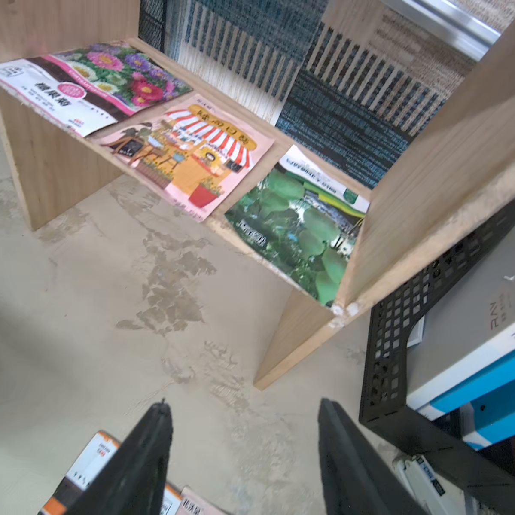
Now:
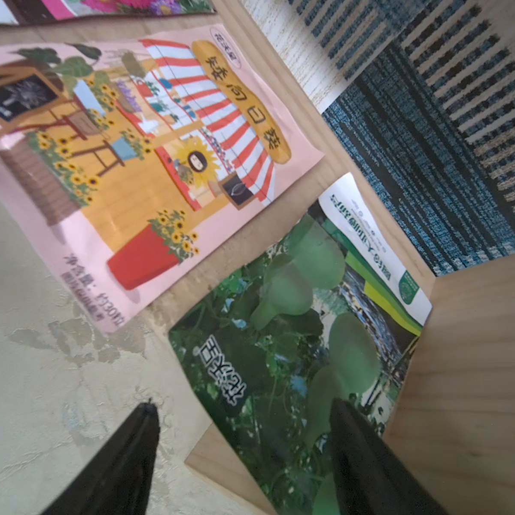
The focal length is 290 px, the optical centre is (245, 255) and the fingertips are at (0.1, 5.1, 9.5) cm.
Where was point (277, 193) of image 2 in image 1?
[254, 163]
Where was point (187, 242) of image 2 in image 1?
[218, 189]
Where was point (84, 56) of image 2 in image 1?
[146, 126]
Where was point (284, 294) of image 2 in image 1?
[273, 203]
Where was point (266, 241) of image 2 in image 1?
[255, 183]
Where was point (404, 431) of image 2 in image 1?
[360, 255]
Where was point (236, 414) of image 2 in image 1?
[264, 249]
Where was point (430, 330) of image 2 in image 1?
[369, 214]
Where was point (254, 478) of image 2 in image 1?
[281, 271]
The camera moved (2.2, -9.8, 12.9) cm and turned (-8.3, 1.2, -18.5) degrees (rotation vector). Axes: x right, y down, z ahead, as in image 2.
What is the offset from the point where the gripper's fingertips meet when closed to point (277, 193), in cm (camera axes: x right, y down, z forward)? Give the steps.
In image 1: (254, 163)
Lens distortion: small, but non-square pixels can throw off triangulation
Depth by eye ≈ 17.6 cm
Right of the camera ≈ 1.9 cm
Down from the camera ≈ -3.5 cm
From the fingertips = (right, down, depth) − fingertips = (1.9, -3.5, 17.6) − (0.1, 5.1, 9.5) = (1.8, -8.6, 8.1) cm
Between the fingers? no
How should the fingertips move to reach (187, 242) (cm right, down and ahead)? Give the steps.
In image 1: (218, 189)
Lens distortion: small
Without the rotation = (218, 189) rotated by (8.3, -1.2, 18.5) degrees = (241, 137)
Shift in y = 137 − 242 = -105 px
Pixels from centre = 137 − 255 = -118 px
Depth = (focal length × move down − pixels from centre × move ahead) / shift = (290 × (-9.8) − (-118) × 12.9) / (-105) = (-2842 − (-1522.2)) / (-105) = -1319.8 / (-105) = 12.6 cm
Right of the camera = (x − centre x) × depth / focal length = (187 − 245) × 12.6 / 290 = -2.5 cm
Down from the camera = (y − centre y) × depth / focal length = (242 − 255) × 12.6 / 290 = -0.6 cm
From the fingertips = (right, down, depth) − fingertips = (-2.5, -0.6, 12.6) − (0.1, 5.1, 9.5) = (-2.6, -5.7, 3.1) cm
Between the fingers? no
